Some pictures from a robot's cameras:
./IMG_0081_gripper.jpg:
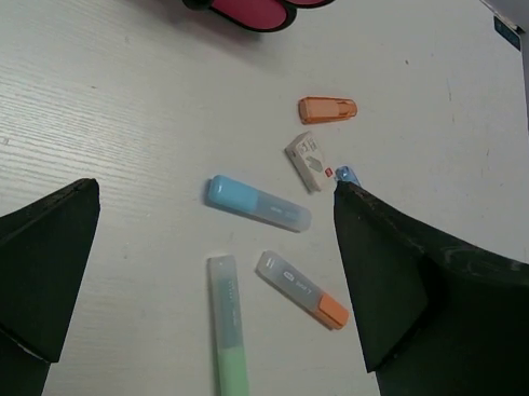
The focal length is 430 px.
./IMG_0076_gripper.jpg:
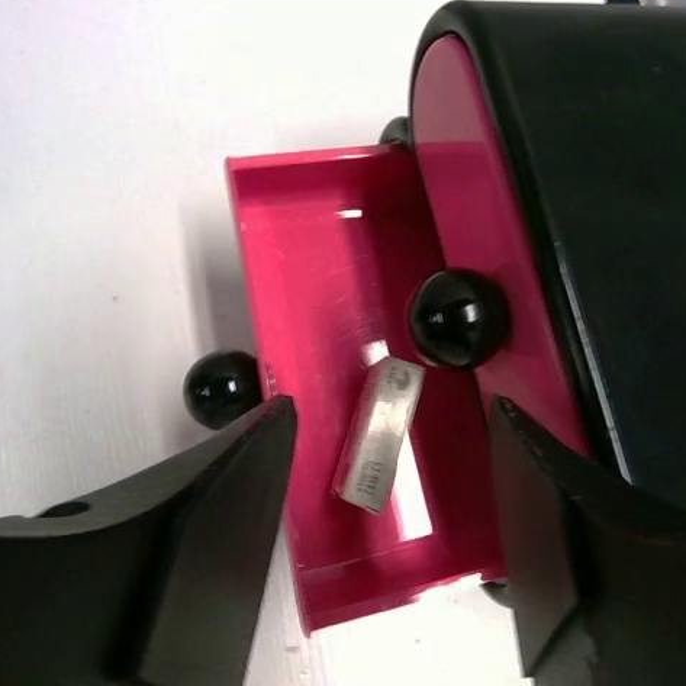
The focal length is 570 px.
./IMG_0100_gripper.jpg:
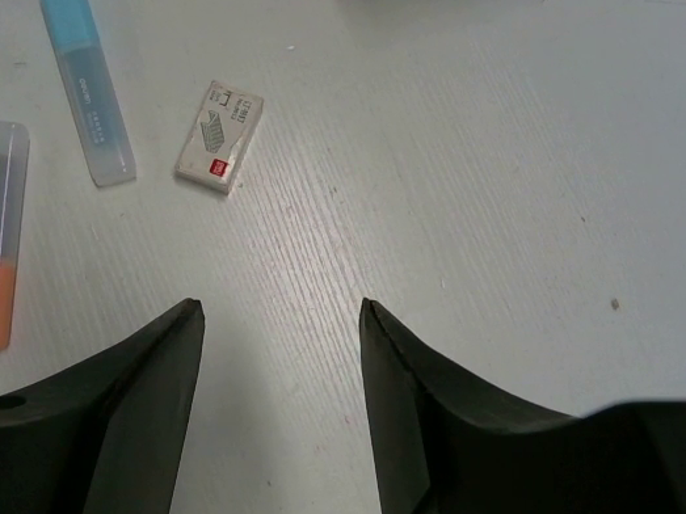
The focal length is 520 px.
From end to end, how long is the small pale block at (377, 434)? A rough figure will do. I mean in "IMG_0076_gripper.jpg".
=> 53 millimetres.
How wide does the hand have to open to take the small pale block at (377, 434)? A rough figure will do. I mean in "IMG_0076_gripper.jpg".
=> 20 millimetres.
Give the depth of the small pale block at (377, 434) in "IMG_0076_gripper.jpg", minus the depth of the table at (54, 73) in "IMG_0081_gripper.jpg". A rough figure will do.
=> -116 millimetres.
